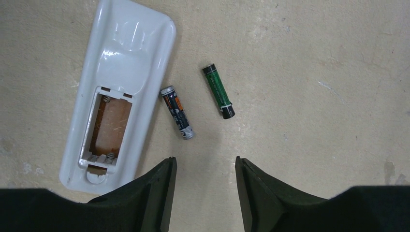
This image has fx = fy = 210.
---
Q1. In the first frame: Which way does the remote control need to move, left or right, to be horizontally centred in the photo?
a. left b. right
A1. b

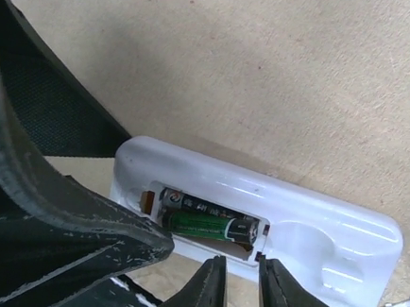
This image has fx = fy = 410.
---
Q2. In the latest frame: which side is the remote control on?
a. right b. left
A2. a

